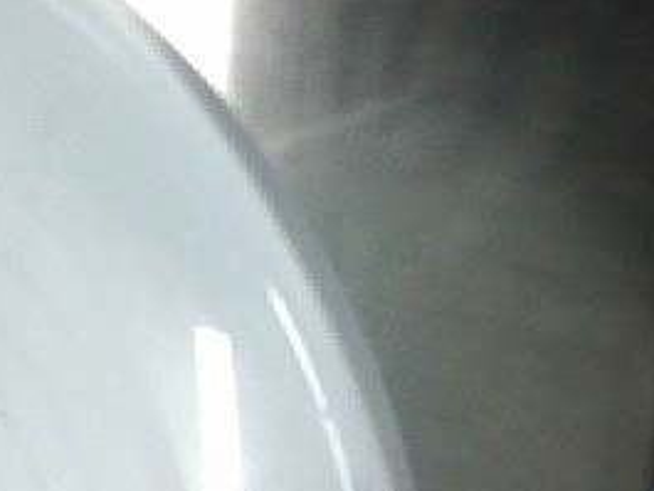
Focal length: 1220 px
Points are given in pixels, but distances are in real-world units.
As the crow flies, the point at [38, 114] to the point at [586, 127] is 112 millimetres.
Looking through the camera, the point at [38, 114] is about 141 millimetres away.
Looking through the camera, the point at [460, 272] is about 228 millimetres away.
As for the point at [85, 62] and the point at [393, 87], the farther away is the point at [393, 87].
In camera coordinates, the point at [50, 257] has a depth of 150 millimetres.
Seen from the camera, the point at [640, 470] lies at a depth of 214 millimetres.
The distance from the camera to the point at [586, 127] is 220 millimetres.
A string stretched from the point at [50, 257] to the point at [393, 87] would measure 102 millimetres.
